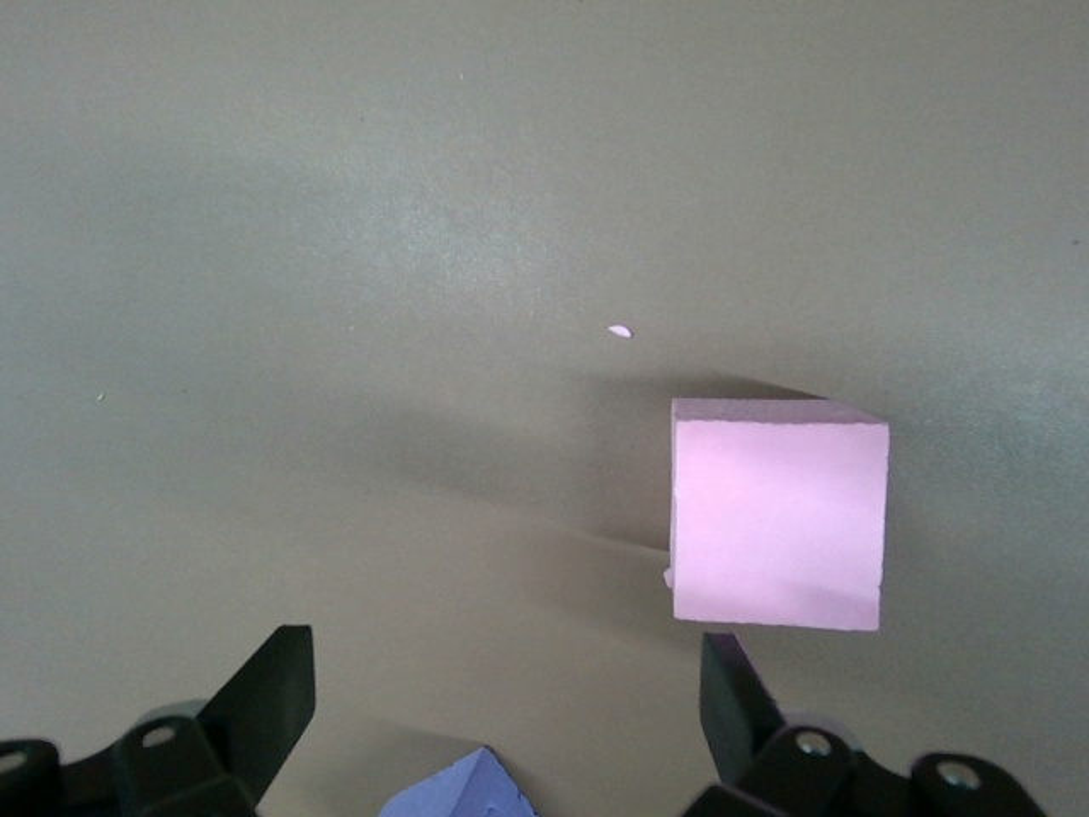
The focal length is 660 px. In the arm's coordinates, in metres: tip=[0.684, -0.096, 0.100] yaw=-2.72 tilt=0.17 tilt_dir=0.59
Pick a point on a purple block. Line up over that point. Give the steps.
Purple block: pixel (473, 787)
Going straight down, the gripper lands at: (567, 539)
Error right in the image ≈ -0.037 m
Error up in the image ≈ -0.099 m
Image right, in the arm's axes = (cos(yaw), sin(yaw)) = (cos(-2.72), sin(-2.72)) = (-0.912, -0.409)
Image up, in the arm's axes = (-sin(yaw), cos(yaw)) = (0.409, -0.912)
Move = error right × image right + error up × image up = -0.037 × (-0.912, -0.409) + (-0.099) × (0.409, -0.912) = (-0.007, 0.105) m
Goal = tip + move = (0.684, -0.096) + (-0.007, 0.105) = (0.677, 0.009) m
Distance to move = √((-0.007)² + 0.105²) = 0.105 m
Lined up before moving (within 0.02 m)? 0.105 ≥ 0.02, so no
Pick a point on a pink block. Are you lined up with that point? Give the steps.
Pink block: pixel (780, 480)
Going straight down, the gripper lands at: (567, 539)
Error right in the image ≈ 0.071 m
Error up in the image ≈ 0.039 m
Image right, in the arm's axes = (cos(yaw), sin(yaw)) = (cos(-2.72), sin(-2.72)) = (-0.912, -0.409)
Image up, in the arm's axes = (-sin(yaw), cos(yaw)) = (0.409, -0.912)
Move = error right × image right + error up × image up = 0.071 × (-0.912, -0.409) + 0.039 × (0.409, -0.912) = (-0.049, -0.065) m
Goal = tip + move = (0.684, -0.096) + (-0.049, -0.065) = (0.635, -0.161) m
Distance to move = √((-0.049)² + (-0.065)²) = 0.081 m
Lined up (within 0.02 m)? 0.081 ≥ 0.02, so no
